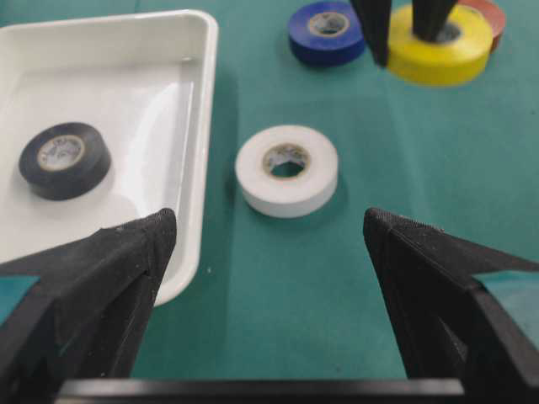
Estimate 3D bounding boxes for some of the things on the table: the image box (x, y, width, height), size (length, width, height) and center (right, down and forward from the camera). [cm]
white tape roll: [236, 125, 103, 93]; [7.5, 7.3, 2.1]; [1.3, -2.2, 40.3] cm

